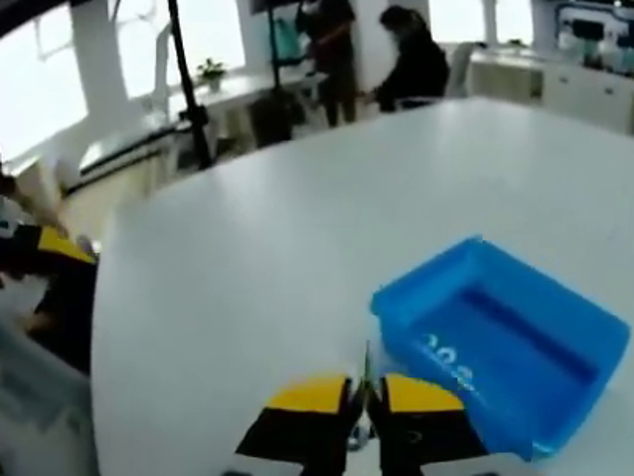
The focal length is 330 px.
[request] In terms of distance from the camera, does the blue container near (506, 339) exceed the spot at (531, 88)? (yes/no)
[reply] No
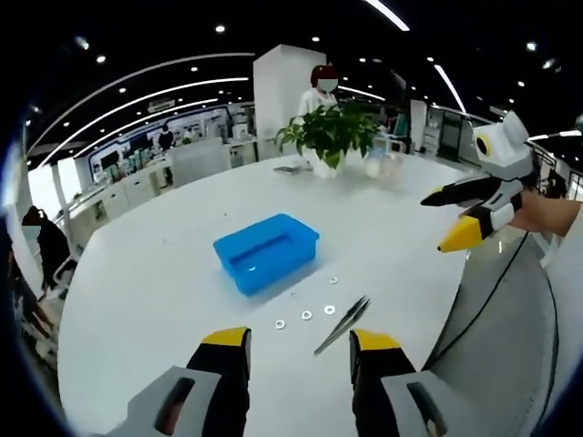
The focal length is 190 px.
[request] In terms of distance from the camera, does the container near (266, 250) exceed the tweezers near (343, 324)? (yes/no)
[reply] Yes
